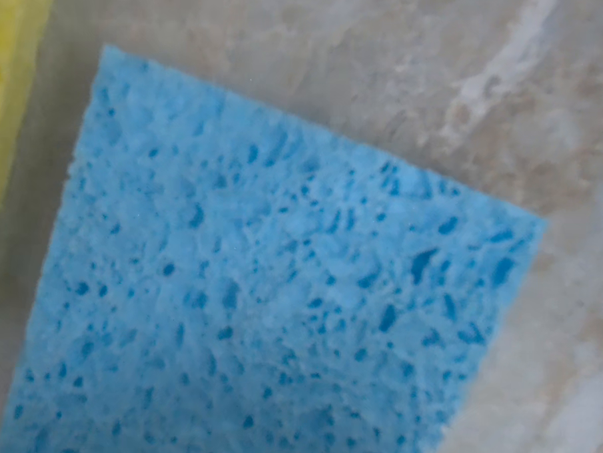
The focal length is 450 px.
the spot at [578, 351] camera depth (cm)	12
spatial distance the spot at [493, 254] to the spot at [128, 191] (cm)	6
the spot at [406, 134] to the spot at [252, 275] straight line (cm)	5
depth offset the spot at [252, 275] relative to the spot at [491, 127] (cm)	-3
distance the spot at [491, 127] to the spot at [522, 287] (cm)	3
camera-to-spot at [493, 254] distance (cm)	8
